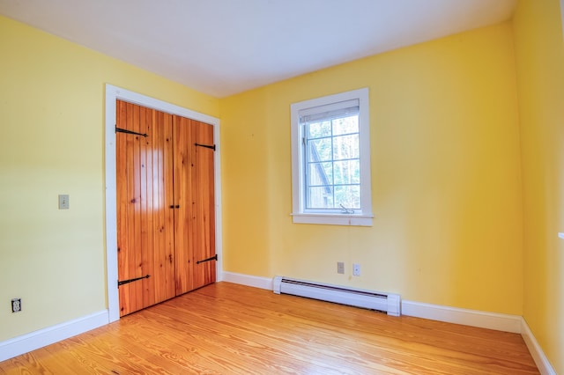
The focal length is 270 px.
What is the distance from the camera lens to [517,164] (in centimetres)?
202

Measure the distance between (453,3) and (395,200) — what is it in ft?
4.93

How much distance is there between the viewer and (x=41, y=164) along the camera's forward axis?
6.68ft

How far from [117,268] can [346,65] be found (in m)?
2.90

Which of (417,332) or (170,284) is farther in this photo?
(170,284)

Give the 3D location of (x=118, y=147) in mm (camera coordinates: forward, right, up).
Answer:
(2482, -1496, 367)

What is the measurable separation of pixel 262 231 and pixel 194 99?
179cm

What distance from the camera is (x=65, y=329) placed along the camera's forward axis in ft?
6.91

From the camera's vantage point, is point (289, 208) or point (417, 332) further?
point (289, 208)

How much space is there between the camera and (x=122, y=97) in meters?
2.52

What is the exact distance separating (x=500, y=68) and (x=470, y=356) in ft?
6.82

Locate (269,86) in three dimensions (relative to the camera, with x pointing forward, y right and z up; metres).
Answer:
(3.21, -0.15, 1.19)

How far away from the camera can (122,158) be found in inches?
98.8

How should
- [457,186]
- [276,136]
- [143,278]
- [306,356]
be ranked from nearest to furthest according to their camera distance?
[306,356]
[457,186]
[143,278]
[276,136]

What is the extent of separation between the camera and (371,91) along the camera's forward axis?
2.58m

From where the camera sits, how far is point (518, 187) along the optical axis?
202cm

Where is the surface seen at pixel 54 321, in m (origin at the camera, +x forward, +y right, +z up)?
(2.06, -1.73, -1.02)

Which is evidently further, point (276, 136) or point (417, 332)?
point (276, 136)

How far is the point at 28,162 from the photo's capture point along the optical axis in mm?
1976

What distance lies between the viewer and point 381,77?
8.29 feet

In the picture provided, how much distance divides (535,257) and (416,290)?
2.94 feet

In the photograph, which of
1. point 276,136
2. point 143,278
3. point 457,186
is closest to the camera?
point 457,186

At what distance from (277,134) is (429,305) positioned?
225 cm
